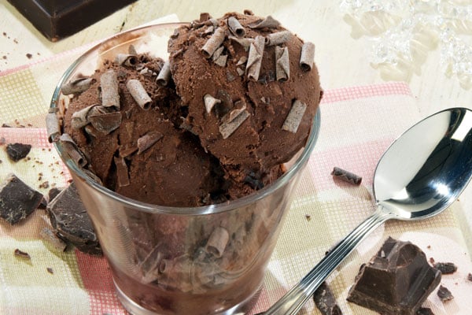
the chocolate ice cream scoop near 245,90 distance to camera - 288 mm.
foreground pick, the surface at 328,73 vs the chocolate shaving near 255,58 - The chocolate shaving near 255,58.
camera range to the dark chocolate chunk near 73,220 - 348 mm.
the surface at 141,88 ↔ the chocolate shaving near 255,58 distance - 38 mm.
depth to the surface at 145,109 - 293 mm.
the surface at 4,57 camera distance - 437 mm.
the surface at 141,88 depth value - 295 mm.
